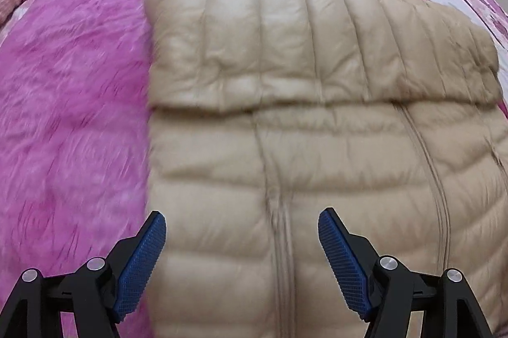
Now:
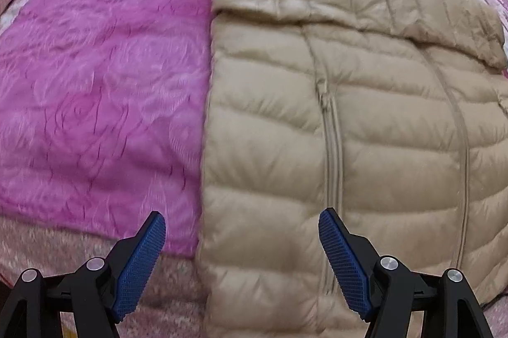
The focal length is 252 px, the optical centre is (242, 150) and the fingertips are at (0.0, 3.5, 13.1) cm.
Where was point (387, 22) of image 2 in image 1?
[360, 86]
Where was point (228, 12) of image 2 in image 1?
[163, 109]
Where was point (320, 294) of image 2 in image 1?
out of view
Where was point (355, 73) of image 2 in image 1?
[315, 176]
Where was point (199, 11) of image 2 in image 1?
[141, 93]
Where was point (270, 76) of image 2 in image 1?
[211, 201]
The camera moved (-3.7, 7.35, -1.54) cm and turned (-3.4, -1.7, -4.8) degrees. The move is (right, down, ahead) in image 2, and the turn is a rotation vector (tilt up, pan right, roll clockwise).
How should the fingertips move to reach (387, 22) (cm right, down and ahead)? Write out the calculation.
Match in image 1: (360, 86)
Lens distortion: too large to triangulate
Depth by eye ≈ 20.3 cm
Right of the camera ≈ 14.9 cm
Down from the camera ≈ -13.3 cm
Offset = (right, down, depth) - fingertips = (14.9, -13.3, 20.3) - (0.0, 3.5, 13.1) = (14.9, -16.8, 7.2) cm
Would closing now pinch that exact spot? no
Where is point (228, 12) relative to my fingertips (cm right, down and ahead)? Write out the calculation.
Match in image 1: (163, 109)
Lens distortion: too large to triangulate
Depth by eye ≈ 19.9 cm
Right of the camera ≈ -1.2 cm
Down from the camera ≈ -12.2 cm
Offset = (right, down, depth) - fingertips = (-1.2, -12.2, 19.9) - (0.0, 3.5, 13.1) = (-1.2, -15.7, 6.8) cm
Would closing now pinch that exact spot? no
